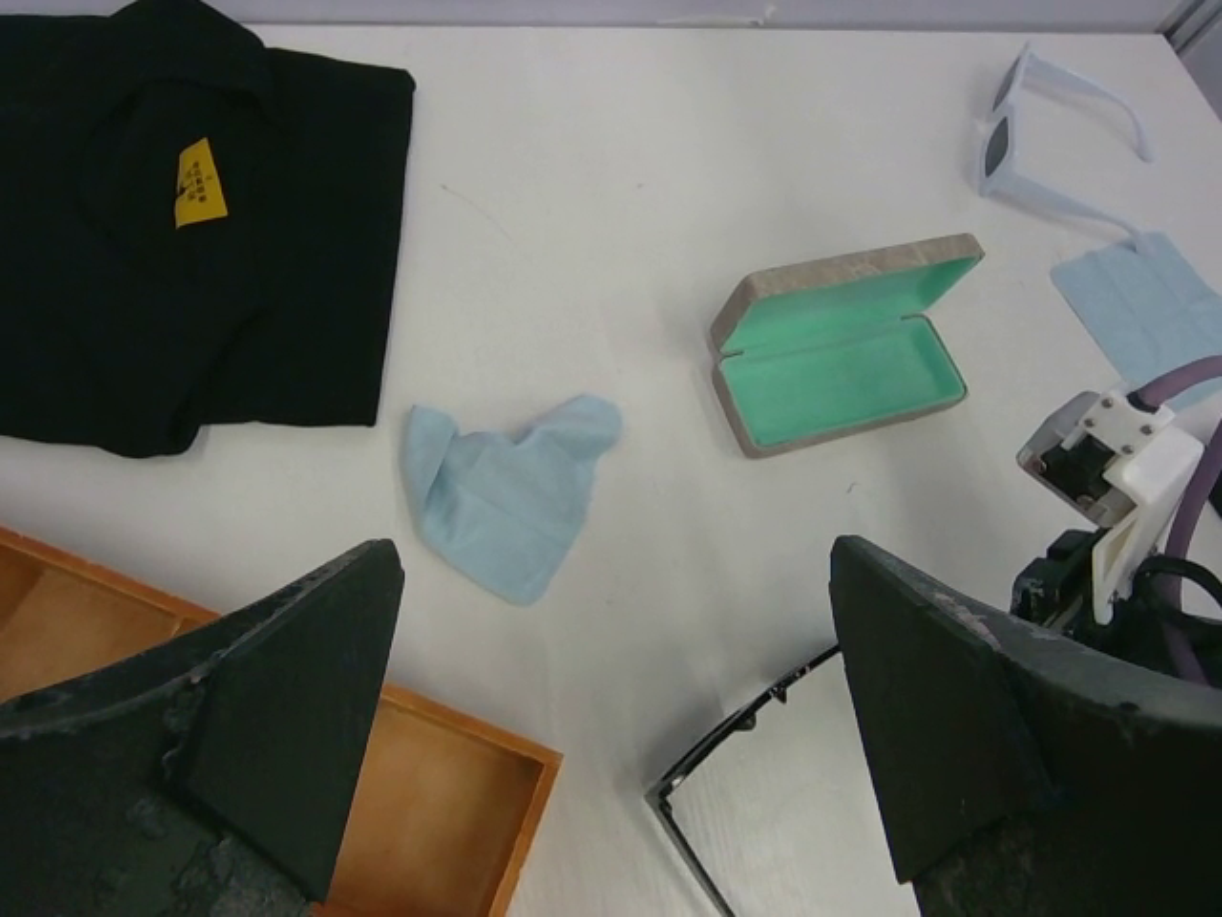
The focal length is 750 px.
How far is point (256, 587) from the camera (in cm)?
36.2
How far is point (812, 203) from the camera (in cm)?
53.7
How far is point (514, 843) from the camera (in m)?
0.304
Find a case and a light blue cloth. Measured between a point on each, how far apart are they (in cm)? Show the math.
Case: pixel (829, 348), depth: about 47.9 cm
Light blue cloth: pixel (499, 505), depth: about 39.5 cm
Difference in the image plane: about 22.0 cm
Depth difference = 47.9 - 39.5 = 8.4 cm
Distance = sqrt(difference in the image plane^2 + depth difference^2) = sqrt(22.0^2 + 8.4^2) = 23.5 cm
